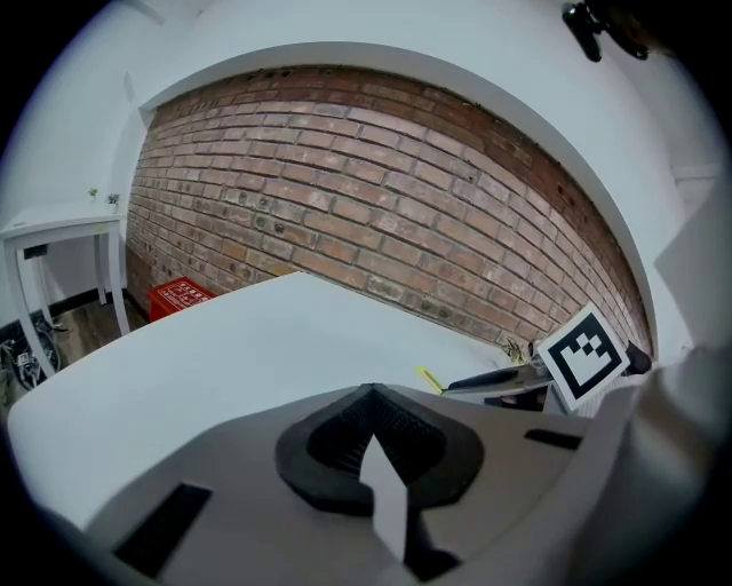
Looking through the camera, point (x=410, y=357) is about 29 centimeters away.
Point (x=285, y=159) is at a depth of 42 centimeters.
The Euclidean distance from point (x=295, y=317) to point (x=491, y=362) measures 47 centimeters.
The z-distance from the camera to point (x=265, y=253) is 49 centimeters.
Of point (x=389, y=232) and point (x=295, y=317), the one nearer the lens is point (x=295, y=317).
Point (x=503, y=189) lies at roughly 39 centimeters from the camera.
